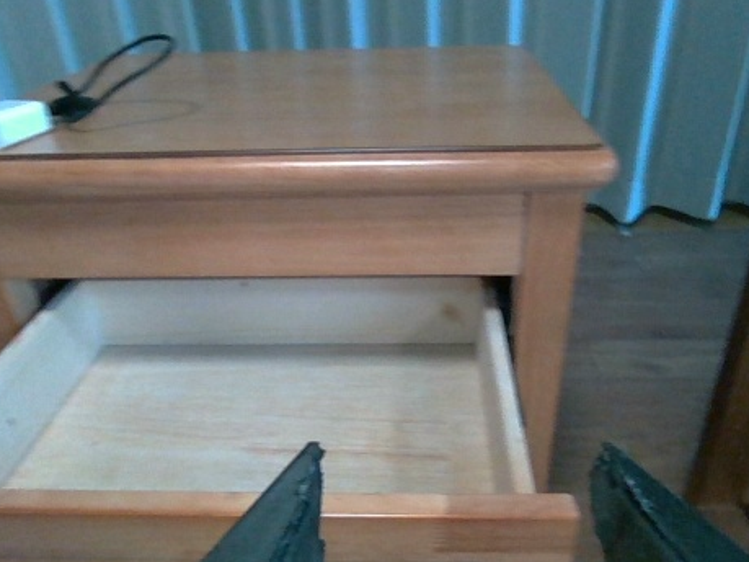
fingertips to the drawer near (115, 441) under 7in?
no

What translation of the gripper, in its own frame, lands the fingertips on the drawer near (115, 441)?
left: 8.3in; down: 9.8in; forward: 11.2in

